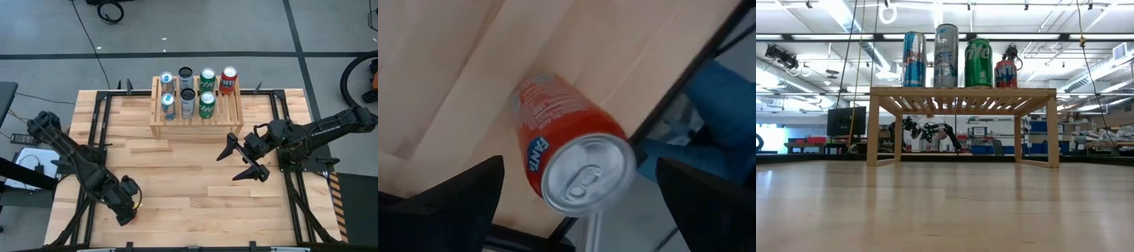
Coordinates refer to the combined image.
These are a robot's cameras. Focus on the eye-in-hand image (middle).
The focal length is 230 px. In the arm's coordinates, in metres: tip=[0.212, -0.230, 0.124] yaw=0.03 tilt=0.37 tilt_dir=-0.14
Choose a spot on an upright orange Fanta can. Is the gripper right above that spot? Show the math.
Upright orange Fanta can: pixel (569, 157)
Where the gripper would land: (575, 155)
Error right in the picture ≈ -0.002 m
Error up in the picture ≈ -0.001 m
Picture right, in the arm's axes = (cos(yaw), sin(yaw)) = (cos(0.03), sin(0.03)) = (1.000, 0.030)
Picture up, in the arm's axes = (-sin(yaw), cos(yaw)) = (-0.030, 1.000)
Move = error right × picture right + error up × picture up = -0.002 × (1.000, 0.030) + (-0.001) × (-0.030, 1.000) = (-0.002, -0.001) m
Goal = tip + move = (0.212, -0.230) + (-0.002, -0.001) = (0.210, -0.231) m
Distance to move = √((-0.002)² + (-0.001)²) = 0.002 m
Lined up (within 0.02 m)? 0.002 < 0.02, so yes
